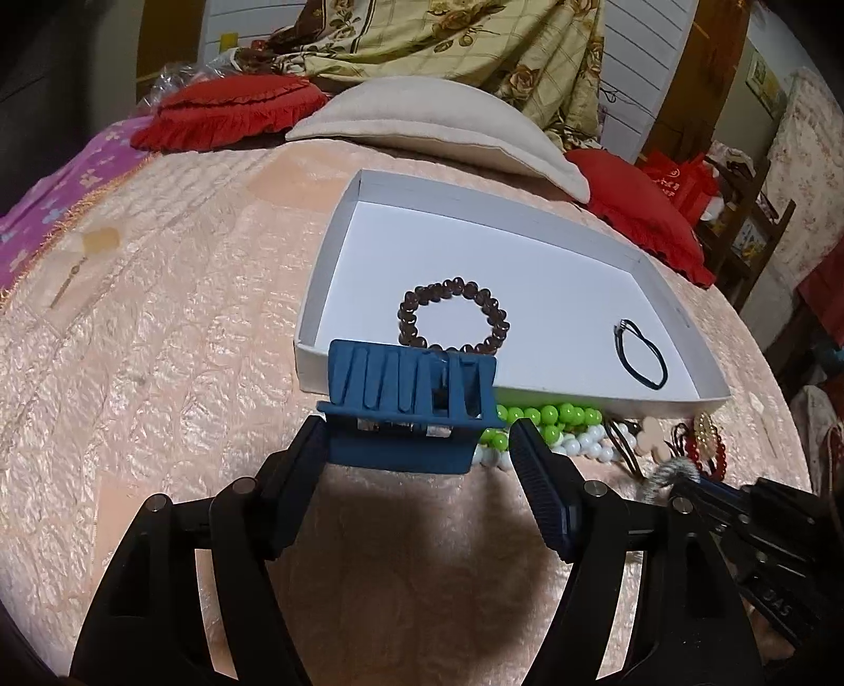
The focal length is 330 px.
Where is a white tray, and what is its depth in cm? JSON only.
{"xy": [564, 282], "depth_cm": 26.5}
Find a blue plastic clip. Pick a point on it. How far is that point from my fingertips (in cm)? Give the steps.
Where the fingertips would meet: pixel (417, 431), depth ≈ 13.1 cm
Blue plastic clip: pixel (402, 408), depth ≈ 10.3 cm
Ahead = object depth − fingertip depth = 10.3 − 13.1 = -2.8 cm
Right of the fingertips ≈ -0.5 cm
Down from the fingertips ≈ -1.5 cm
Distance = √(ahead² + right² + down²) = √((-2.8)² + (-0.5)² + (-1.5)²) = 3.2 cm
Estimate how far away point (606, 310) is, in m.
0.255
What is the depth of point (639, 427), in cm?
17.3
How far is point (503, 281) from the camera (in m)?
0.240
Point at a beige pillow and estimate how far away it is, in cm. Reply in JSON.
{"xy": [438, 117], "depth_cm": 35.2}
